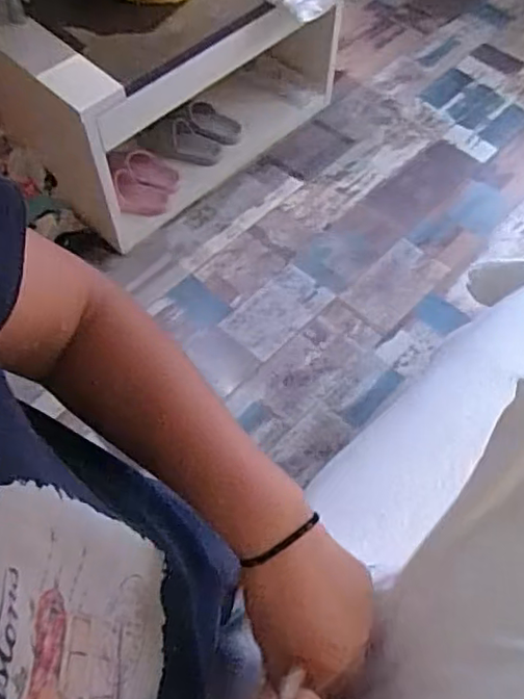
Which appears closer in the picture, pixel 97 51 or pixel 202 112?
pixel 97 51

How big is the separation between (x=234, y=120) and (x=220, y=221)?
0.929 ft

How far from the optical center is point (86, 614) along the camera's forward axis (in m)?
0.319

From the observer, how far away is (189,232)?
1.588 m

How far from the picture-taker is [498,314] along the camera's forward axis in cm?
112.8

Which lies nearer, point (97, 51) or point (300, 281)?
point (97, 51)

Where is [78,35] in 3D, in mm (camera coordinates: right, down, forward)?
(-355, -609, 1249)

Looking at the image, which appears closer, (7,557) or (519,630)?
(7,557)

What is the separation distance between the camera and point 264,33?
1411mm

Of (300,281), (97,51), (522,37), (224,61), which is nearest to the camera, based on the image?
(97,51)

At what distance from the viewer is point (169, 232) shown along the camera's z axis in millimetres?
1582

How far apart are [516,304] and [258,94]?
95.8cm

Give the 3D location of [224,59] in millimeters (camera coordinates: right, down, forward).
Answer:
(-82, -633, 1400)

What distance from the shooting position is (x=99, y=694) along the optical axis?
0.329m

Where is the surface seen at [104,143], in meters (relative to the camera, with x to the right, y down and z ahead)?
(-0.316, -0.416, 1.293)

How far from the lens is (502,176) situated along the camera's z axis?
1722 mm

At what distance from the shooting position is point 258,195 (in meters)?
1.650

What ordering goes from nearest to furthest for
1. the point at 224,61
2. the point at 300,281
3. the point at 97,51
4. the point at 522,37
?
the point at 97,51, the point at 224,61, the point at 300,281, the point at 522,37

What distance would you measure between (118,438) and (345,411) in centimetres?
103.2

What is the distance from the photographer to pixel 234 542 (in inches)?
15.51

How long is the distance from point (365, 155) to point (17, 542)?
63.82 inches

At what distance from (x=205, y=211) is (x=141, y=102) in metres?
0.389

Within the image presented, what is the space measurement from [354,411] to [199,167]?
0.725 m
